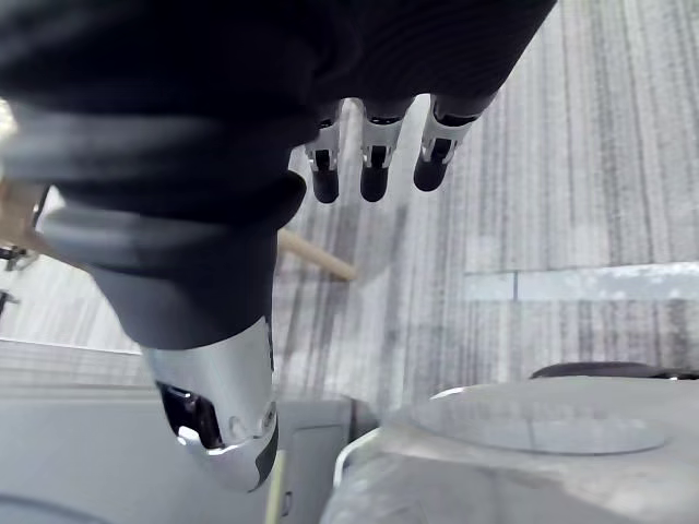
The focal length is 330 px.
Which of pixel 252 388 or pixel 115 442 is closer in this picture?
pixel 252 388

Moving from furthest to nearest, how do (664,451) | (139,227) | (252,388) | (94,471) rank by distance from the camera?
(94,471) → (664,451) → (252,388) → (139,227)

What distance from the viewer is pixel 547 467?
132 millimetres

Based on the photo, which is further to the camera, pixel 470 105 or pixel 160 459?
pixel 160 459

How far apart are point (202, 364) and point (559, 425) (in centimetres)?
19.3

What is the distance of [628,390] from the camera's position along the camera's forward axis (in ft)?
0.758

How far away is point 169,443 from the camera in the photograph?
0.268 metres

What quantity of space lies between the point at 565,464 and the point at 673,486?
0.110 feet

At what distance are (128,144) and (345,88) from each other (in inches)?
1.75

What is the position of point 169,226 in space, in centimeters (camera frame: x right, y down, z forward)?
(-2.4, -0.7, 4.7)

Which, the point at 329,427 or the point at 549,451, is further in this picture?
the point at 329,427

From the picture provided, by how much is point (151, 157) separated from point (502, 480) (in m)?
0.155

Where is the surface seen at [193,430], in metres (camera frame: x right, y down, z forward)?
(-0.029, 0.031, 0.066)

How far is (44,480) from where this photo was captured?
208mm

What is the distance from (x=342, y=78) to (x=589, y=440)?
18.4 centimetres

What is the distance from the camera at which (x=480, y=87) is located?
7.9 cm

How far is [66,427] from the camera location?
8.69 inches

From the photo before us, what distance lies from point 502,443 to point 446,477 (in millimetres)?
43

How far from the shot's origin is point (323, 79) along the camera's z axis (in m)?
0.059

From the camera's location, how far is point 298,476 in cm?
37.2

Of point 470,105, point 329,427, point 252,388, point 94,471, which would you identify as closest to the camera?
point 252,388

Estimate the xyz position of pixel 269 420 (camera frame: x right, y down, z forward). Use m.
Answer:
(-0.016, 0.034, 0.077)

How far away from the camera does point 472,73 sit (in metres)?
0.072
